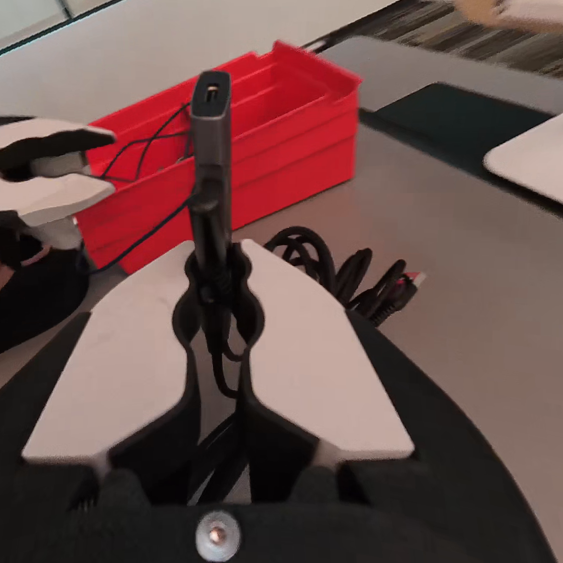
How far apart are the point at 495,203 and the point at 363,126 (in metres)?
0.202

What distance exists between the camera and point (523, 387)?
0.829ft

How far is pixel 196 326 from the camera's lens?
10.8cm

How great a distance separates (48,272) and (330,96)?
346 millimetres

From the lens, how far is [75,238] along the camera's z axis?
243 millimetres

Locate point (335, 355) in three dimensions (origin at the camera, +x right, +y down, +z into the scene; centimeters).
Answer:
(1.1, 1.6, 8.6)

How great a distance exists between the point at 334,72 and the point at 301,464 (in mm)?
389

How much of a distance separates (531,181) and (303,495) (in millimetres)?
383

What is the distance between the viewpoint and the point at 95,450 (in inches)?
2.42

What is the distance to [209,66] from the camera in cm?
261.7

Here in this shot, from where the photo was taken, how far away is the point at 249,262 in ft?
0.373

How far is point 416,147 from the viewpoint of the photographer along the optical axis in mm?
440

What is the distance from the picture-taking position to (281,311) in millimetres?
96

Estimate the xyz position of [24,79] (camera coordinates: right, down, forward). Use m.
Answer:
(-1.603, -1.259, 2.141)

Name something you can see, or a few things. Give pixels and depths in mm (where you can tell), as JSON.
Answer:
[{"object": "thin cable", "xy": [144, 151]}, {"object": "slim grey hub", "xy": [210, 126], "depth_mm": 84}, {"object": "coiled black cable", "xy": [326, 268]}, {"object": "red bin", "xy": [301, 126], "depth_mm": 349}]
